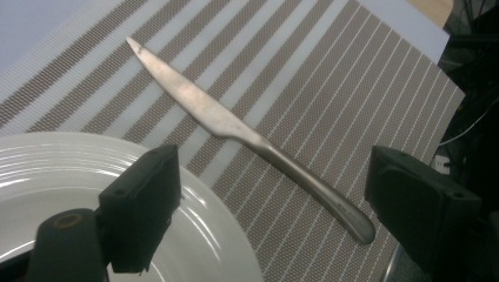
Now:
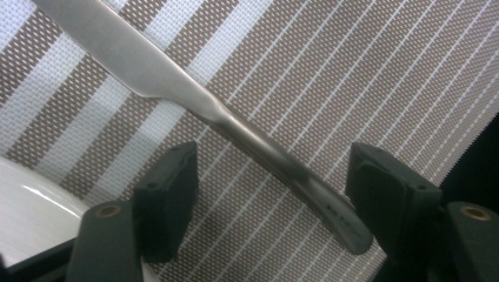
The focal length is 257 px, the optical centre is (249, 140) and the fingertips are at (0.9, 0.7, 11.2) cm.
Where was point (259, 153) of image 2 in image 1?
[289, 170]
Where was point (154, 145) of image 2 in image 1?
[224, 166]
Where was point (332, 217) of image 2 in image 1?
[343, 215]
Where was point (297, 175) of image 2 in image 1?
[315, 185]
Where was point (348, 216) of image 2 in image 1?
[355, 212]
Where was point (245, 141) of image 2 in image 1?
[280, 162]
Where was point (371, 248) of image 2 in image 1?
[378, 236]
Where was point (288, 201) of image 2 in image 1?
[311, 204]
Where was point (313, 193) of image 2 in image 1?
[328, 197]
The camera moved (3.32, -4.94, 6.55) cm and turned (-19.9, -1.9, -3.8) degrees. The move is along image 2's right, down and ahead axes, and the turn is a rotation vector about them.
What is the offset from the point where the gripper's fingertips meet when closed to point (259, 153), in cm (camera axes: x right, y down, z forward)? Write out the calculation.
In image 1: (289, 170)
Lens distortion: small
With the camera's turn undone = (289, 170) rotated by (19.9, 1.9, 3.8) degrees = (300, 82)
Parallax in y = 82 - 153 = -71 px
Pixels from centre = 82 - 140 = -58 px
Depth = (focal length * move down - pixels from centre * move ahead) / parallax = (257 * (-4.94) - (-58) * 6.55) / (-71) = (-1269.58 - (-379.9)) / (-71) = -889.68 / (-71) = 12.5 cm
Right of the camera = (x - centre x) * depth / focal length = (259 - 249) * 12.5 / 257 = 0.5 cm
Down from the camera = (y - centre y) * depth / focal length = (153 - 140) * 12.5 / 257 = 0.6 cm
Offset = (right, down, depth) - fingertips = (0.5, 0.6, 12.5) - (0.9, 0.7, 11.2) = (-0.4, -0.1, 1.3) cm
Would the fingertips close on that exact spot? maybe
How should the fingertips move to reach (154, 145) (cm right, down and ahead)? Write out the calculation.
In image 1: (224, 166)
Lens distortion: small
With the camera's turn undone = (224, 166) rotated by (19.9, 1.9, 3.8) degrees = (233, 74)
Parallax in x = 233 - 154 = 79 px
Pixels from centre = 233 - 249 = -16 px
Depth = (focal length * move right - pixels from centre * move ahead) / parallax = (257 * 3.32 - (-16) * 6.55) / 79 = (853.24 - (-104.8)) / 79 = 958.04 / 79 = 12.1 cm
Right of the camera = (x - centre x) * depth / focal length = (154 - 249) * 12.1 / 257 = -4.5 cm
Down from the camera = (y - centre y) * depth / focal length = (145 - 140) * 12.1 / 257 = 0.2 cm
Offset = (right, down, depth) - fingertips = (-4.5, 0.2, 12.1) - (0.9, 0.7, 11.2) = (-5.4, -0.5, 0.9) cm
Would the fingertips close on that exact spot? no
